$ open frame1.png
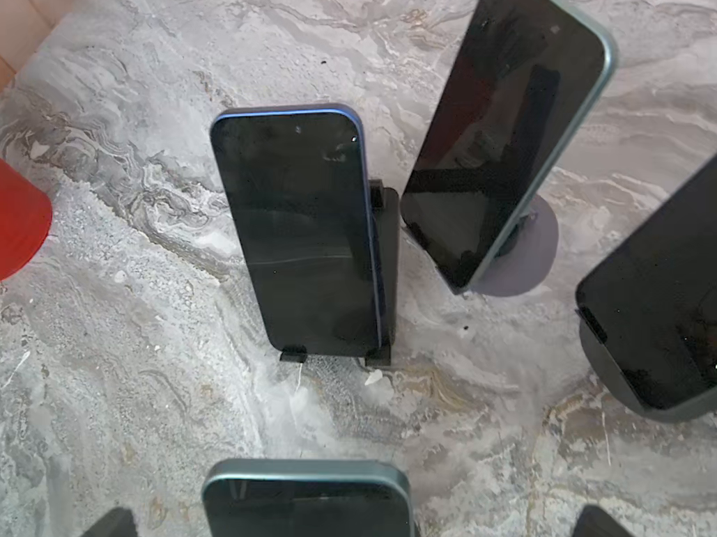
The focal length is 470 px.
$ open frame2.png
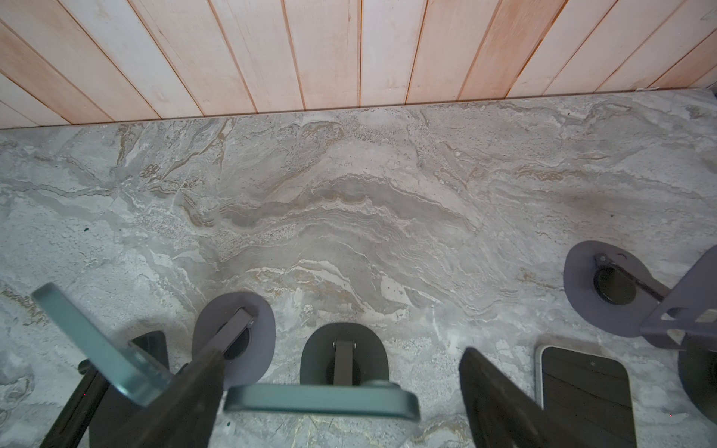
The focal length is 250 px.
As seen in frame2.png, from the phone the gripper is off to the left.
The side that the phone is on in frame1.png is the right.
